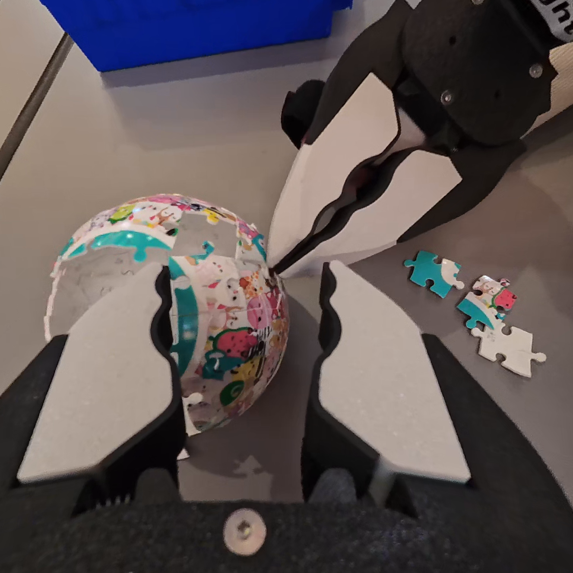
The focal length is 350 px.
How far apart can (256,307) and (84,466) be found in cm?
9.9

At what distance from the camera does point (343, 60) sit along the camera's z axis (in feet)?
0.498

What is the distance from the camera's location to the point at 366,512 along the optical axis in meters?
0.052

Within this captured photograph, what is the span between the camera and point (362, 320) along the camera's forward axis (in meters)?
0.098

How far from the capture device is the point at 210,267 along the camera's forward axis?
0.141 m

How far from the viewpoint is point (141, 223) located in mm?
143

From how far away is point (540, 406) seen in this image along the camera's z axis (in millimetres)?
220

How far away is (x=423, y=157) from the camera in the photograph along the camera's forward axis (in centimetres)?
16.2

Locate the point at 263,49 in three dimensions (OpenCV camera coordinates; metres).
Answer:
(-0.027, -0.246, 0.364)

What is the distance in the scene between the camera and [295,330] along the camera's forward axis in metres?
0.251

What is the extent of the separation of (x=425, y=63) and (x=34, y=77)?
0.470 meters

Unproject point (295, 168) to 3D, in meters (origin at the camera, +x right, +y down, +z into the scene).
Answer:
(0.003, -0.052, 0.156)

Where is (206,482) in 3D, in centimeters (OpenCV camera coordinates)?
(-5.3, 12.7, 21.9)

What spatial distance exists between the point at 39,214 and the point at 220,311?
29.3 centimetres

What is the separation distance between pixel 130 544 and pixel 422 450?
5.1 centimetres

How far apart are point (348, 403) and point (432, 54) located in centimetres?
15.5

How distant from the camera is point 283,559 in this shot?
46 mm
